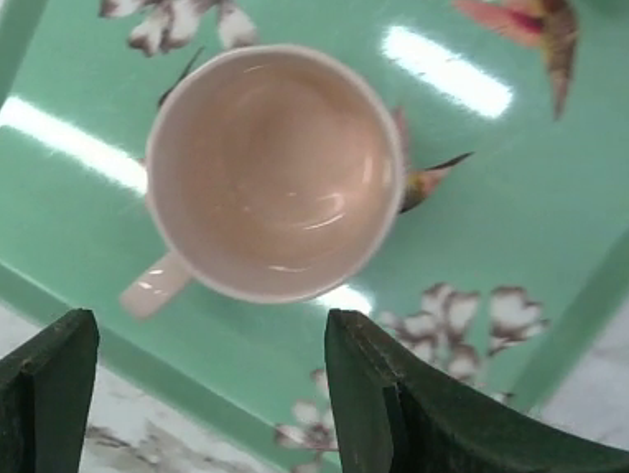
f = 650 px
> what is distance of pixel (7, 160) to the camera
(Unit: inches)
Approx. 12.5 inches
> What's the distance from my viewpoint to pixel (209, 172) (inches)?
Approx. 11.0 inches
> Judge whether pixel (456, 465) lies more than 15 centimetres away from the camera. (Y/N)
N
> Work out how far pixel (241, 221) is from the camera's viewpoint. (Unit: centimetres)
Approx. 29.2 centimetres
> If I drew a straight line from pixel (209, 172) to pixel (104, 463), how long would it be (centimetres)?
Approx. 18.7 centimetres
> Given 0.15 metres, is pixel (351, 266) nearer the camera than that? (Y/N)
N
